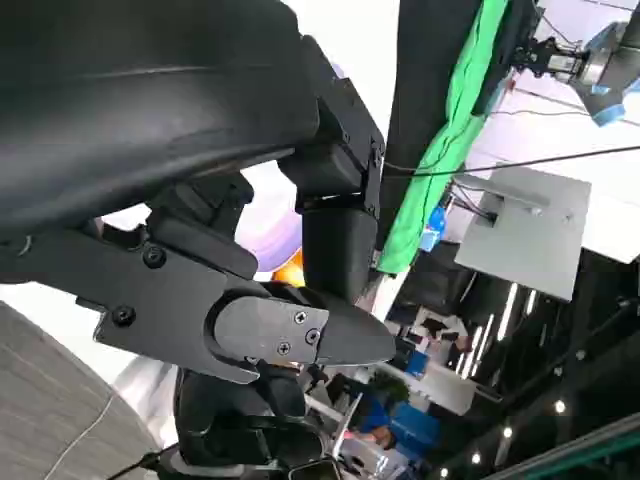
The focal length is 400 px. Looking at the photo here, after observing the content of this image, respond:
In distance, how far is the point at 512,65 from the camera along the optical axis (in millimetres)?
885

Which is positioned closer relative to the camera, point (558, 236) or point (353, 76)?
point (353, 76)

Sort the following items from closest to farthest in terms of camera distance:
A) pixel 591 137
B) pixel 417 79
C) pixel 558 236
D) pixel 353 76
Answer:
pixel 353 76
pixel 417 79
pixel 558 236
pixel 591 137

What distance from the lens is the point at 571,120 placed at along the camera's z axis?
1366mm

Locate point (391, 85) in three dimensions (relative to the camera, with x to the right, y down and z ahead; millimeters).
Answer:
(98, -232, 581)

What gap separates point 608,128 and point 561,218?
0.491m

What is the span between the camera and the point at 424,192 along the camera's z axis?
0.723m

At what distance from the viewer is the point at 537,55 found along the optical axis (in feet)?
2.690

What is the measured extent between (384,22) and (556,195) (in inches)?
36.79

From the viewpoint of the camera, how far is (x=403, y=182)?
721 millimetres

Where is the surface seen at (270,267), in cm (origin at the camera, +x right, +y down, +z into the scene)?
(-5.2, 2.5, 37.9)

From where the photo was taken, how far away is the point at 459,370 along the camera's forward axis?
3830 mm

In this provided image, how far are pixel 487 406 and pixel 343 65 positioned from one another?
4.018 metres

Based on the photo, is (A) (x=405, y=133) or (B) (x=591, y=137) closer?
(A) (x=405, y=133)

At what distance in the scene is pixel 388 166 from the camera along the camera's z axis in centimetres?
71.0

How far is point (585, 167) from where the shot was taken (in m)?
1.449

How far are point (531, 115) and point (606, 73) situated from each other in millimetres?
684

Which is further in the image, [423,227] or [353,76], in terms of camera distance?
[423,227]

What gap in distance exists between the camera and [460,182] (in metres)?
1.124

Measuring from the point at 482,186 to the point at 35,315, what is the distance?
1.110 metres

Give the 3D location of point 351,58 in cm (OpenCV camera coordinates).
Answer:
(2.8, -19.6, 41.8)

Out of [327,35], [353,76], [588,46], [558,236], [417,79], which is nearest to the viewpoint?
[327,35]
